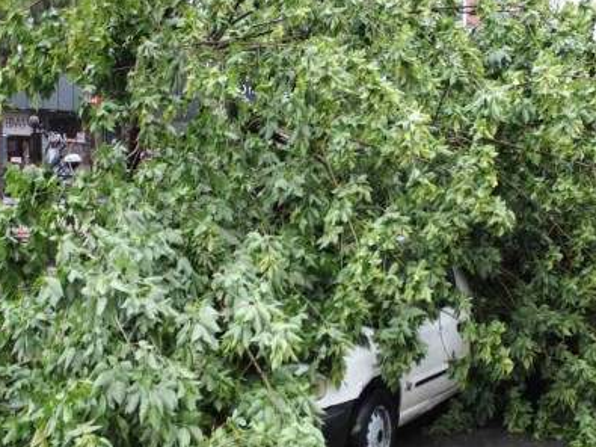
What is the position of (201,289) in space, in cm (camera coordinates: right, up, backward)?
(-58, -40, -548)

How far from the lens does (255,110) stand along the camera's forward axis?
6433 mm

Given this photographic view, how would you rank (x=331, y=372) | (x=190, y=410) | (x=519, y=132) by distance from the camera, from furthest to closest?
(x=519, y=132) > (x=331, y=372) > (x=190, y=410)

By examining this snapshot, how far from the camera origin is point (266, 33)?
708 centimetres

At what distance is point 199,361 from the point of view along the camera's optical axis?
4895 mm

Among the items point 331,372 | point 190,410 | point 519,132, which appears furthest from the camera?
point 519,132

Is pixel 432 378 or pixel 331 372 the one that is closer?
pixel 331 372

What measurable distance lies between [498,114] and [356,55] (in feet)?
3.26

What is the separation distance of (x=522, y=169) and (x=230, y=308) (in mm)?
2759

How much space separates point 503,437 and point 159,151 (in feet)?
11.2

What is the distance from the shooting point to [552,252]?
21.8 ft

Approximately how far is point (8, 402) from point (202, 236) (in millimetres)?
1592

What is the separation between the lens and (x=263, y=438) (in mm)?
4493

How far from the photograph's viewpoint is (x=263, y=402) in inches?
189

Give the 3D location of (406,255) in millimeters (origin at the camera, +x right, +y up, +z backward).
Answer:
(695, -208, -5795)

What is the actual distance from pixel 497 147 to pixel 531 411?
2.10 metres

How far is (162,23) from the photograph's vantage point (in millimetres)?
6876

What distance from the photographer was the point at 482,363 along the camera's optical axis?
6690 mm

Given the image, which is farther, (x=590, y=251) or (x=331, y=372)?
(x=590, y=251)

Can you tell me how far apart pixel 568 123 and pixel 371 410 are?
2.26m

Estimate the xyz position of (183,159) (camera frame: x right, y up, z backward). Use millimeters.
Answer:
(-792, 442, -6355)

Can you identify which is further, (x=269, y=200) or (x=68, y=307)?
(x=269, y=200)

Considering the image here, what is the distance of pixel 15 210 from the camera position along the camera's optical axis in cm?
618
